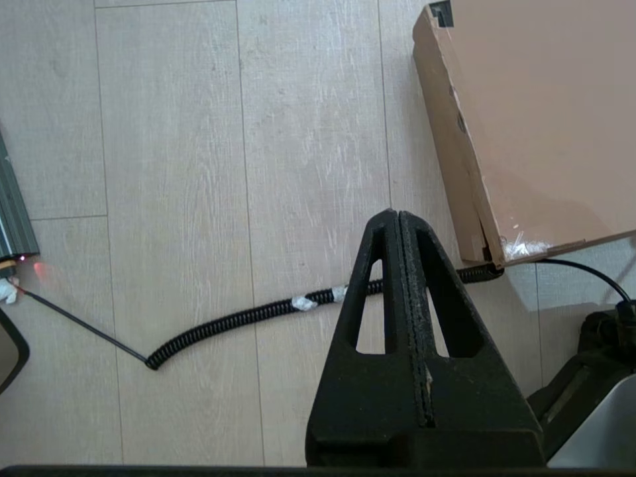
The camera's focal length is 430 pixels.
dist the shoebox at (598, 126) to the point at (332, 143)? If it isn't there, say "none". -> about 33 centimetres
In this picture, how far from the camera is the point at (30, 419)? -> about 67 centimetres
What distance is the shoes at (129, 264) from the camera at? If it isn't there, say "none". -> none
